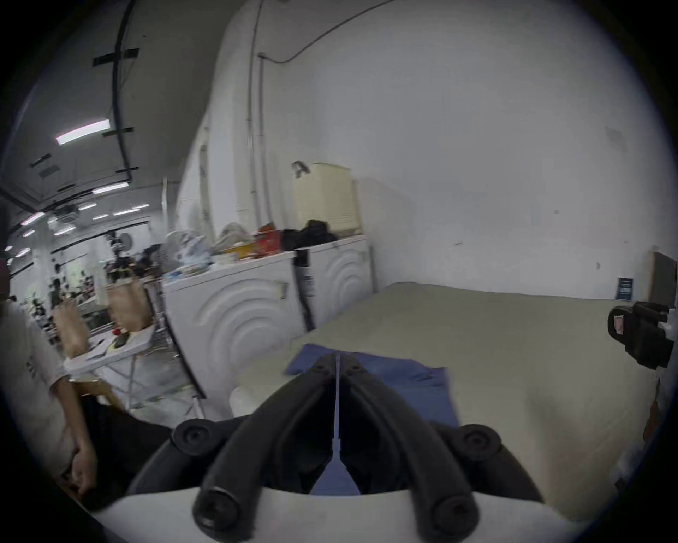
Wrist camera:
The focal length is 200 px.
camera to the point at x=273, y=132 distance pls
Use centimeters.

161.4 centimeters

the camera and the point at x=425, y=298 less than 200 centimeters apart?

yes

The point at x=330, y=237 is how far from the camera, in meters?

1.108 meters

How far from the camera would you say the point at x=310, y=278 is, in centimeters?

97.3 centimeters

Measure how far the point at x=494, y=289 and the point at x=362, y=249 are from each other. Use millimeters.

880 millimeters

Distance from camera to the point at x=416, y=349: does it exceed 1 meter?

no

